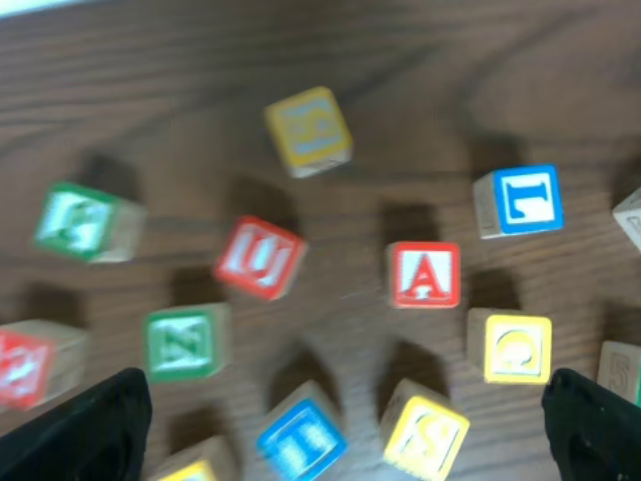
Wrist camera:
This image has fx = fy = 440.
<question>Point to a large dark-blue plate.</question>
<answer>large dark-blue plate not found</answer>
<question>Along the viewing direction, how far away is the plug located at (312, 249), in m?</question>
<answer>plug not visible</answer>
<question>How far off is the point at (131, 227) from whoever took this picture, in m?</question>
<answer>0.220m</answer>
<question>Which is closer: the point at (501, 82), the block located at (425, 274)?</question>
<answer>the block located at (425, 274)</answer>
